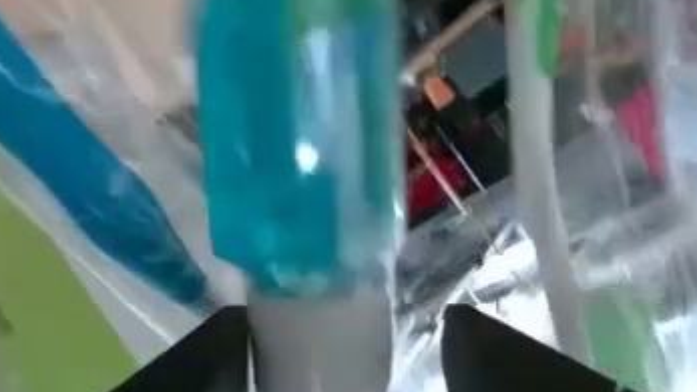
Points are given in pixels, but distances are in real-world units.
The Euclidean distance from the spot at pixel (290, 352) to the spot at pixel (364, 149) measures 32 mm.
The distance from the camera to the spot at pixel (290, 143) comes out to 88 mm.
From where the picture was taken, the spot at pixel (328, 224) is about 90 mm away.
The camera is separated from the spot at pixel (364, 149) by 90 mm.
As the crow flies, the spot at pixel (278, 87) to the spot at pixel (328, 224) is 20 mm.
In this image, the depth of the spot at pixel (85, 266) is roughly 196 mm.
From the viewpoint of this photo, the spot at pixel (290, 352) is 95 mm away.
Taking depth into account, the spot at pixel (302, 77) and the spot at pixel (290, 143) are 9 mm apart.
